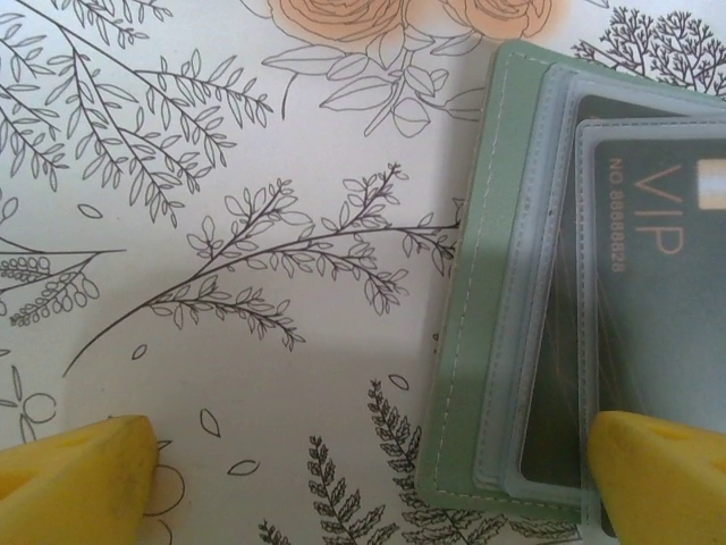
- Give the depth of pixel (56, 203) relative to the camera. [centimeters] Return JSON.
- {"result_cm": 9.9}
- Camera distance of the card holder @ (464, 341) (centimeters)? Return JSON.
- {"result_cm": 9.7}
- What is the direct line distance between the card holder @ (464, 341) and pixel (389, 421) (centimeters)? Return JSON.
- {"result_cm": 2.5}
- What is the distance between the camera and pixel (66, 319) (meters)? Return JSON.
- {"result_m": 0.097}
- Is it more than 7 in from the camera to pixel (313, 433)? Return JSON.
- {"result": false}
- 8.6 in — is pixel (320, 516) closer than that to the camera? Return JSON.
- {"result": true}
